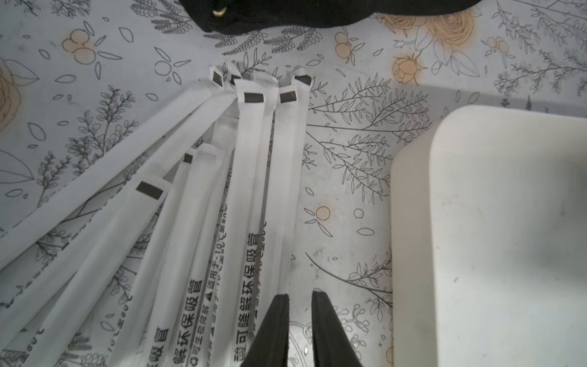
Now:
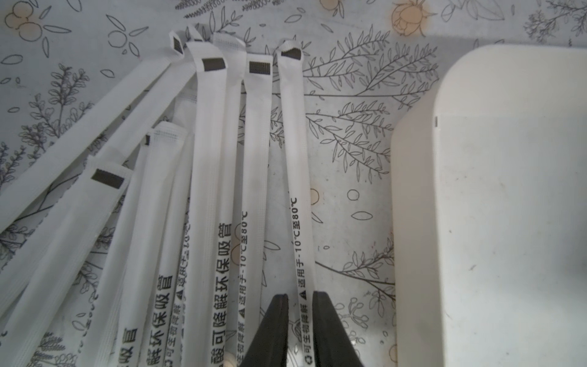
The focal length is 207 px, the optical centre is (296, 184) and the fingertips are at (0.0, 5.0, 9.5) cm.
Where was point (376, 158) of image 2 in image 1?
[378, 183]
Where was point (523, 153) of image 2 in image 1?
[495, 184]
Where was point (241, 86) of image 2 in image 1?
[272, 116]
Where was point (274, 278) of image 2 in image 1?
[288, 284]
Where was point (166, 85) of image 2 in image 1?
[206, 111]
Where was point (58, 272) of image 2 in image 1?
[94, 275]
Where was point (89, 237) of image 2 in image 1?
[128, 243]
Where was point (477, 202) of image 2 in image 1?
[459, 224]
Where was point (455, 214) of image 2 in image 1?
[442, 233]
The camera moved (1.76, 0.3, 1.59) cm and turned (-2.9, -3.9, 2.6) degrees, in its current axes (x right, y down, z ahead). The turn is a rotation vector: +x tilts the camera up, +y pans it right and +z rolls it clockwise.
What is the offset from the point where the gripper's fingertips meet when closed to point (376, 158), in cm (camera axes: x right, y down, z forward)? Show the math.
Same point in image 1: (378, 183)
Lens distortion: small
Without the rotation = (378, 183) rotated by (2.9, 3.9, -2.6) degrees = (395, 168)
Disparity in x = 395 − 376 = 19 px
Pixels from centre = 395 − 296 = 99 px
Depth = (focal length × move right − pixels from centre × move ahead) ÷ disparity = (207 × 1.76 − 99 × 1.59) ÷ 19 = (364.32 − 157.41) ÷ 19 = 206.91 ÷ 19 = 10.9 cm
Right of the camera = (x − centre x) × depth ÷ focal length = (376 − 296) × 10.9 ÷ 207 = 4.2 cm
Down from the camera = (y − centre y) × depth ÷ focal length = (158 − 184) × 10.9 ÷ 207 = -1.4 cm
Offset = (right, down, depth) − fingertips = (4.2, -1.4, 10.9) − (0.0, 5.0, 9.5) = (4.2, -6.4, 1.4) cm
Would the fingertips close on that exact spot? no
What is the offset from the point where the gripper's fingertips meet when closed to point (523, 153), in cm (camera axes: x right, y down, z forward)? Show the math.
Same point in image 1: (495, 184)
Lens distortion: small, but non-square pixels can throw off triangulation
Depth ≈ 11.1 cm
Right of the camera = (x − centre x) × depth ÷ focal length = (523 − 296) × 11.1 ÷ 207 = 12.2 cm
Down from the camera = (y − centre y) × depth ÷ focal length = (153 − 184) × 11.1 ÷ 207 = -1.7 cm
Offset = (right, down, depth) − fingertips = (12.2, -1.7, 11.1) − (0.0, 5.0, 9.5) = (12.2, -6.7, 1.6) cm
Would the fingertips close on that exact spot? no
